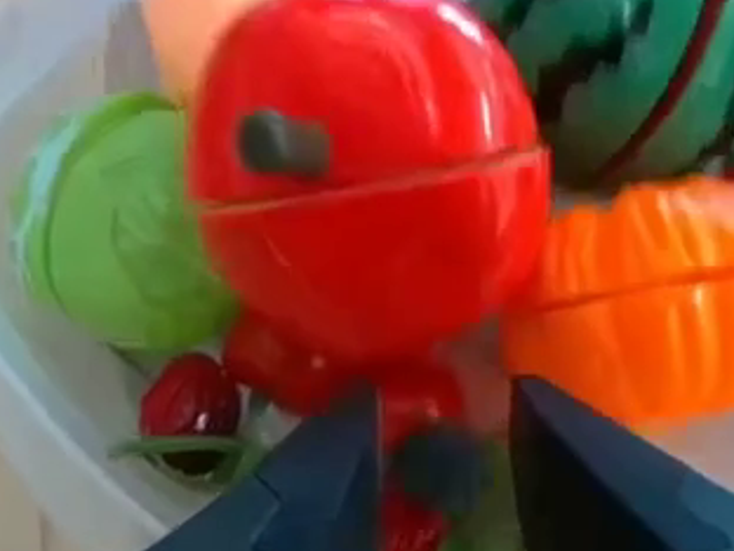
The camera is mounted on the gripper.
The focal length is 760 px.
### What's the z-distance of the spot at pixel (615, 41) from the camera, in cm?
Maybe 12.9 centimeters.

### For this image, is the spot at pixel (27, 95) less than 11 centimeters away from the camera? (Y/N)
N

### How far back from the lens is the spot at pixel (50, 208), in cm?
Estimated at 13.7 centimeters.

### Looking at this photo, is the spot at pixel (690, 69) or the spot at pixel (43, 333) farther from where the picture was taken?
The spot at pixel (43, 333) is the more distant one.

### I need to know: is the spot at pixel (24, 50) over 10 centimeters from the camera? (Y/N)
Y

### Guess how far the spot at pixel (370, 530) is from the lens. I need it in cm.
About 8.5 centimeters from the camera.

